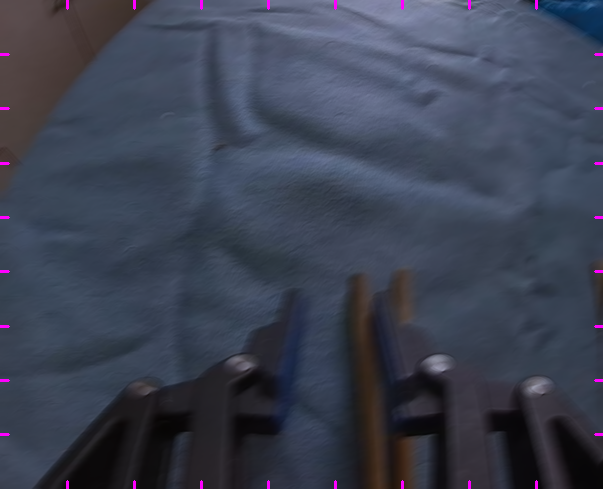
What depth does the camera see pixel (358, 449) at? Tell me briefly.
Roughly 11.1 centimeters from the viewpoint.
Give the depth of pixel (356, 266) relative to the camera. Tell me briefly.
The camera is 13.7 centimeters from pixel (356, 266).
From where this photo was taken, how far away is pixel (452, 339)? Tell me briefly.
I'd estimate 12.7 centimeters.
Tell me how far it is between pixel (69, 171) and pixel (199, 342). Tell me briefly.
Best guess: 12.2 centimeters.
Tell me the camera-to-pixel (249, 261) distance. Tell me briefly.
Around 13.7 centimeters.
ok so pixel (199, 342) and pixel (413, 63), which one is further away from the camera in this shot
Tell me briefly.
Pixel (413, 63) is further.
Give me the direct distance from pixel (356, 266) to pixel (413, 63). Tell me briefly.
Around 14.7 centimeters, point to point.
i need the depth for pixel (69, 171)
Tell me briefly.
Roughly 14.9 centimeters from the viewpoint.
